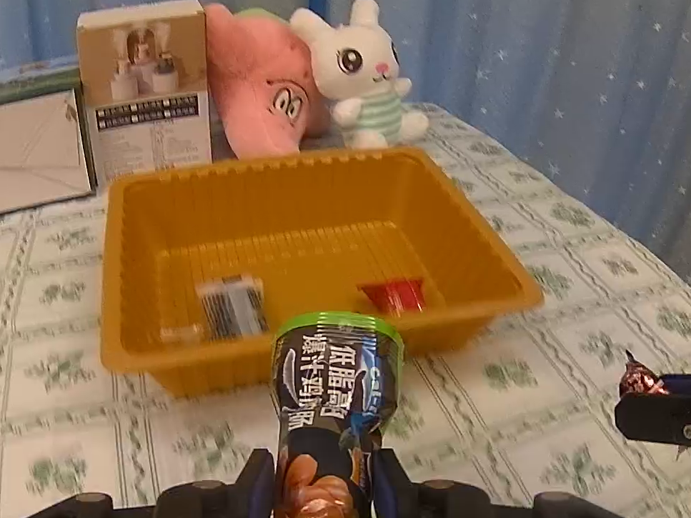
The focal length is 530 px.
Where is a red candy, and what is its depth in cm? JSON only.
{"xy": [392, 293], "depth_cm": 36.3}
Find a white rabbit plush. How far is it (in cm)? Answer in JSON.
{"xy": [369, 71], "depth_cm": 52.4}
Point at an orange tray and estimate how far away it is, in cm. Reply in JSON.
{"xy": [476, 216], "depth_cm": 38.0}
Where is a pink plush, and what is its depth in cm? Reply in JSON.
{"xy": [260, 88], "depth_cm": 52.9}
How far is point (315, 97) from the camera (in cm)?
56.6
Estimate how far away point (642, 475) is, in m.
0.288
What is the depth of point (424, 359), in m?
0.359
